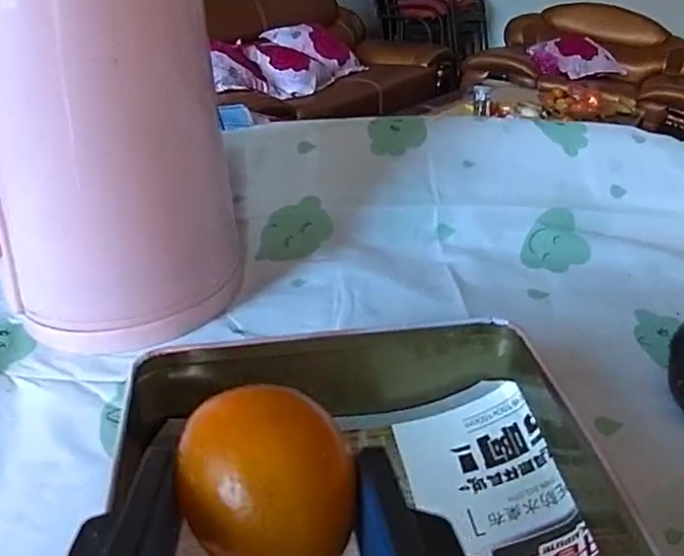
**From where the camera stands, is pixel (x=263, y=537) or pixel (x=51, y=30) closer?**
pixel (x=263, y=537)

**From where the camera stands, is pixel (x=20, y=221) or pixel (x=335, y=23) closer?**
pixel (x=20, y=221)

**From where the camera stands, is pixel (x=290, y=400) or pixel (x=131, y=16) closer?**
pixel (x=290, y=400)

**Tell me the distance from the camera to pixel (x=164, y=380). [centimetres] Number only.**
22.1

**Not the pixel distance, the real one: how far is pixel (x=131, y=16) from pixel (x=51, y=30)? [centimetres] Number only.**
3.7

**I want to know how far pixel (x=263, y=537) is from pixel (x=164, y=380). [centimetres] Number only.**
13.9

